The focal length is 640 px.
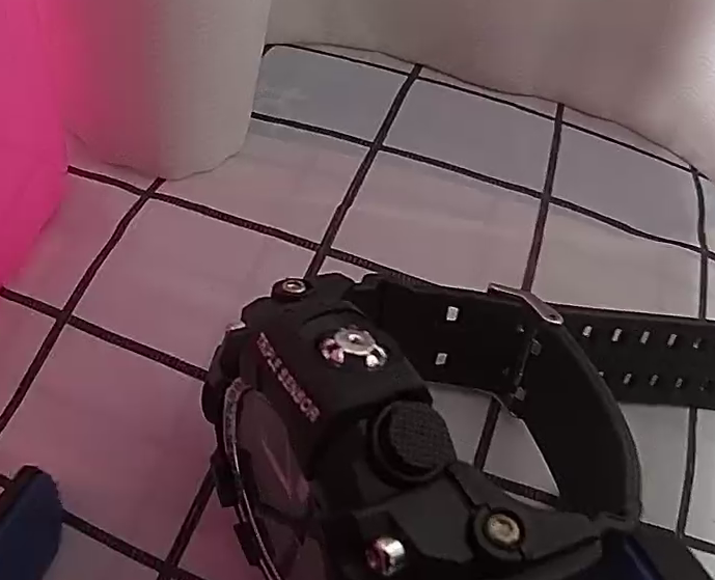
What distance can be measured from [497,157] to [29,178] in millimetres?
119

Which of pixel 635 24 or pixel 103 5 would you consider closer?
pixel 103 5

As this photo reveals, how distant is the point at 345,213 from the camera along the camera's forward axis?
0.152m

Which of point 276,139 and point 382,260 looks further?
point 276,139

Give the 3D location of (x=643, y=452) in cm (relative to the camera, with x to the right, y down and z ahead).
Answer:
(5.9, 3.3, 12.0)

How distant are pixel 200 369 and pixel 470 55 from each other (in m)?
0.124

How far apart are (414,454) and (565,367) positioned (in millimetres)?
49

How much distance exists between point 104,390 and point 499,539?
0.288ft

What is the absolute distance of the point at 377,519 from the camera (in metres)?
0.062

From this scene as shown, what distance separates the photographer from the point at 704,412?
126mm

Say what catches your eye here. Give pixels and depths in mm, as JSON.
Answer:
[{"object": "white checked cloth", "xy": [413, 184], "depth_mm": 159}, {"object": "chunky black wristwatch", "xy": [370, 476], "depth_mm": 65}]

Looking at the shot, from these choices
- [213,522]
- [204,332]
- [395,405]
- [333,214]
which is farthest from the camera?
[333,214]

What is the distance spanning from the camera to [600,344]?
4.69 inches

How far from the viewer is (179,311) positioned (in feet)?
0.435

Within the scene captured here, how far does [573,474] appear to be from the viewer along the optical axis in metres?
0.099

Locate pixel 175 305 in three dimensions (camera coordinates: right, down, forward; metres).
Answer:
(-0.039, 0.003, 0.133)

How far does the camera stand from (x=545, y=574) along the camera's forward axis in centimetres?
6.4

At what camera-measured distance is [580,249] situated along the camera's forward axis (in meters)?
0.150
